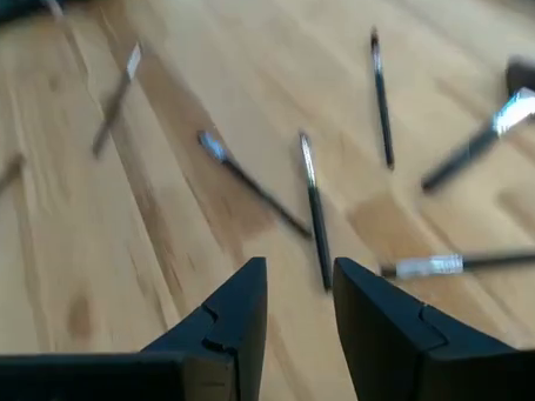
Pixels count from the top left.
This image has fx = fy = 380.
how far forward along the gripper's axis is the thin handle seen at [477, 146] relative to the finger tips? 17.7 centimetres
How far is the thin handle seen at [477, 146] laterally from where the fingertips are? 14.1 centimetres to the right
